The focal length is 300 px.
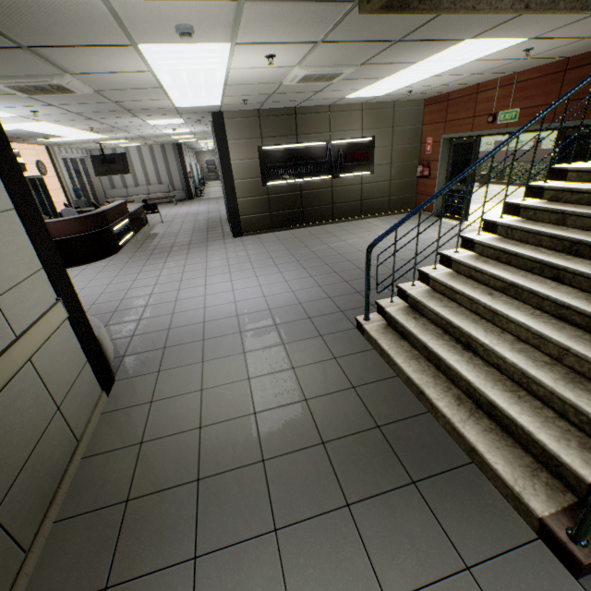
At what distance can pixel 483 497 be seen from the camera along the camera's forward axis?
197 centimetres

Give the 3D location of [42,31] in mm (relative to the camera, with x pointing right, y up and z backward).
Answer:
(-2188, 2284, -2561)

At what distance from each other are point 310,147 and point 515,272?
7003 mm

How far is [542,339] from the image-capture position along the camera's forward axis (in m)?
2.41

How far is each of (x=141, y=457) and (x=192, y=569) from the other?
1008 mm

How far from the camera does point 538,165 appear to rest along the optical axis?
967 inches

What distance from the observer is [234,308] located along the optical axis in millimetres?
4750

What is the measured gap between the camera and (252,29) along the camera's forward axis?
2893 millimetres

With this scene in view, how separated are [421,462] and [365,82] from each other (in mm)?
6482

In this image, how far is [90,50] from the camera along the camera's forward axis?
3043 mm

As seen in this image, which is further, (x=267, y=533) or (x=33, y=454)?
(x=33, y=454)

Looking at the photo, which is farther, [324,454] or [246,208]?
[246,208]

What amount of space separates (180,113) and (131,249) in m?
4.01

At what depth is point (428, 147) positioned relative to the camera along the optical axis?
898 cm

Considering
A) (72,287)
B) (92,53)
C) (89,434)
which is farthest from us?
(92,53)

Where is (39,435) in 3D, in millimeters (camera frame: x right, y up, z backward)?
(-1819, -993, -2098)

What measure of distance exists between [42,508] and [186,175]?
64.0ft

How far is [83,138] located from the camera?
36.0 ft

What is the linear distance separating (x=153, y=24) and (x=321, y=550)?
426cm

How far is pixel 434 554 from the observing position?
1.72 meters

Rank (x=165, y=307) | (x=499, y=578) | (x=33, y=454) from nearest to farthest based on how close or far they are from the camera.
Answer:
(x=499, y=578) < (x=33, y=454) < (x=165, y=307)

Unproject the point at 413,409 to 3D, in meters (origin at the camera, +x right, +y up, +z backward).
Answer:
(1.06, -1.03, -2.67)

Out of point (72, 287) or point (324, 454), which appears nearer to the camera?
point (324, 454)
